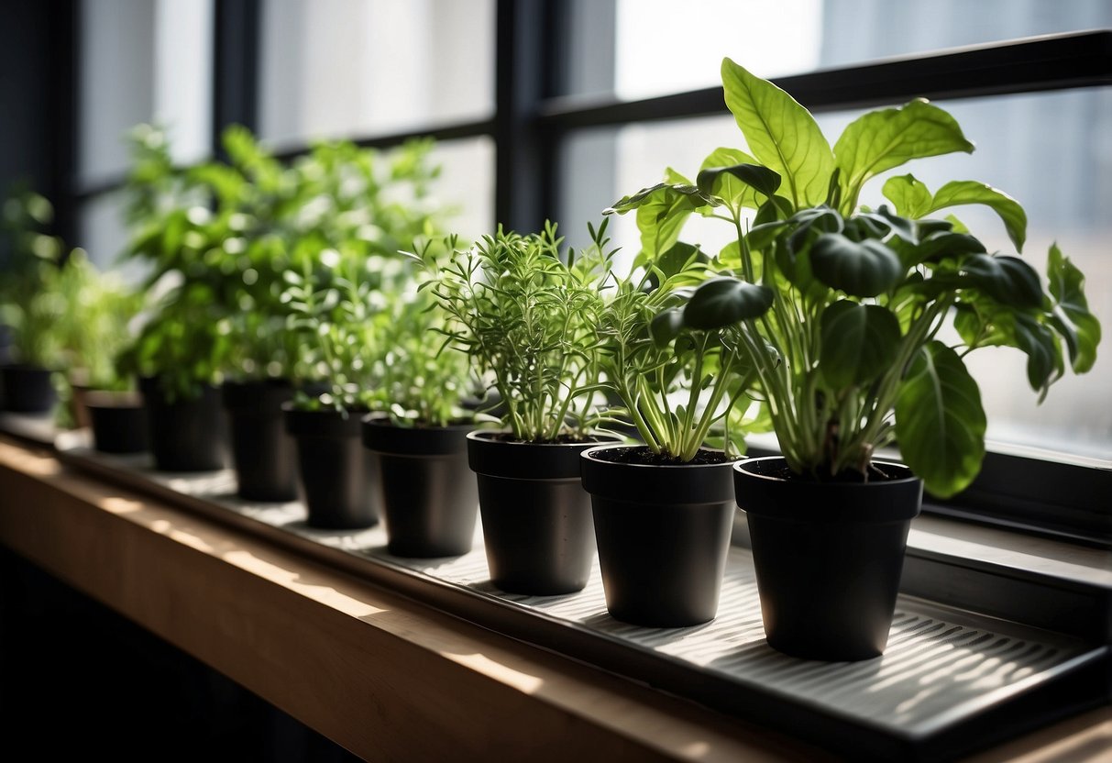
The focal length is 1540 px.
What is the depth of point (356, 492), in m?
1.349
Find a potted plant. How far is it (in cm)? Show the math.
Pixel: (859, 344)
Endpoints: (859, 655), (867, 113)
Span in the image = √((867 - 859)² + (655 - 113)²) = 542 px
Actual span ≈ 34.2 cm
Depth = focal length × actual span / span in the image = 1540 × 34.2 / 542 = 97.2 cm
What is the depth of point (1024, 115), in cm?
119.0
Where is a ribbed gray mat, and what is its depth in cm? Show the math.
Pixel: (730, 648)
Endpoints: (60, 446), (1056, 672)
Span in the image = √((1056 - 60)² + (672 - 446)²) = 1021 px
Actual span ≈ 66.5 cm
Depth = focal length × actual span / span in the image = 1540 × 66.5 / 1021 = 100.3 cm
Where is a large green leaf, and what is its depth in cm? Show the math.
Pixel: (940, 421)
Endpoints: (932, 341), (948, 497)
Span in the image = √((948 - 932)² + (497 - 341)²) = 157 px
Actual span ≈ 9.4 cm
Depth = focal length × actual span / span in the image = 1540 × 9.4 / 157 = 92.2 cm
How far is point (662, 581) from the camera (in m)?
1.028
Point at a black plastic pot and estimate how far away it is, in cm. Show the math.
Pixel: (828, 557)
Endpoints: (814, 481), (845, 658)
Span in the image = √((845 - 814)² + (658 - 481)²) = 180 px
Actual span ≈ 11.4 cm
Depth = focal length × actual span / span in the image = 1540 × 11.4 / 180 = 97.5 cm
